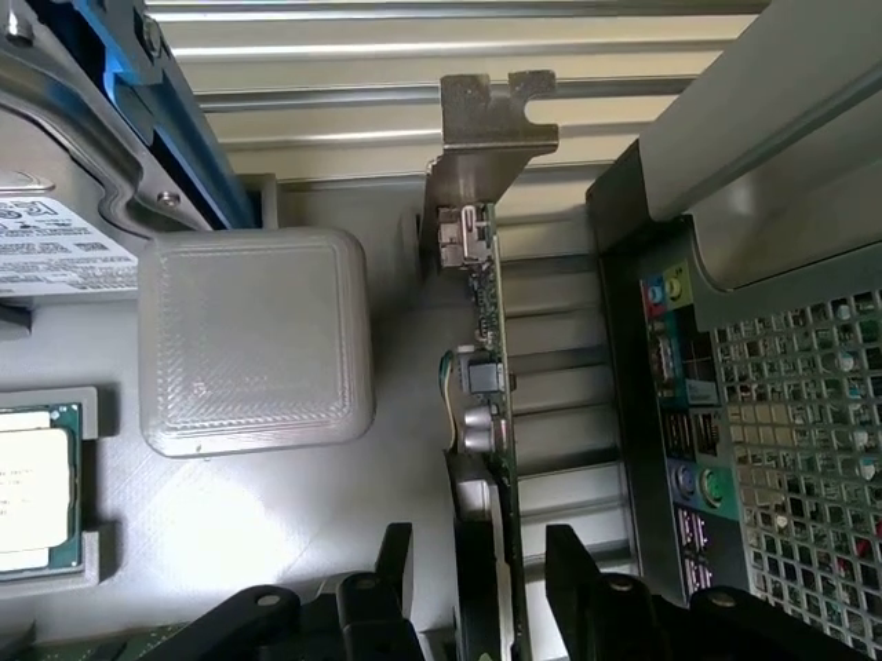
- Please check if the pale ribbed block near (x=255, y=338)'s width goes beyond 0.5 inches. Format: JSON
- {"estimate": true}
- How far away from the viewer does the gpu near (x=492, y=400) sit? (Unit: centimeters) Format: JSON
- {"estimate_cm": 13.1}
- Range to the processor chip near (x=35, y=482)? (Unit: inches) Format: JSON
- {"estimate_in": 6.7}
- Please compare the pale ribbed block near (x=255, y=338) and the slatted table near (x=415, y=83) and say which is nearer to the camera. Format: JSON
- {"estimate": "pale ribbed block"}
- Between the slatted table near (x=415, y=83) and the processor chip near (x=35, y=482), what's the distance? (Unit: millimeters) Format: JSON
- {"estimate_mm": 204}
